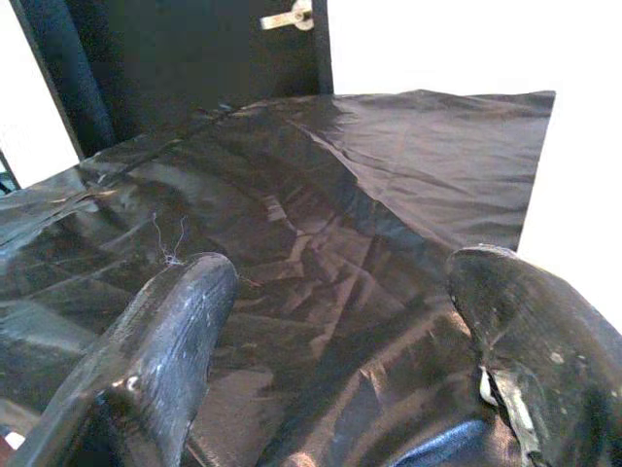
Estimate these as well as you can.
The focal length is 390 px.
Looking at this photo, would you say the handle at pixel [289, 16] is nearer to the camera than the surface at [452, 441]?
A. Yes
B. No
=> B.
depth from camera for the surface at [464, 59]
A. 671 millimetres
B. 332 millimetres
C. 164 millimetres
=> A.
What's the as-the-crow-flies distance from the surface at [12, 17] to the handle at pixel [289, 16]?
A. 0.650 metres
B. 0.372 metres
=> A.
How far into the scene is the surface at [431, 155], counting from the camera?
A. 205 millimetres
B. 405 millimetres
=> B.
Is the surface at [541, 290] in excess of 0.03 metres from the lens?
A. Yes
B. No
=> A.
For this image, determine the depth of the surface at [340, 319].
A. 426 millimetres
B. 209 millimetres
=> B.
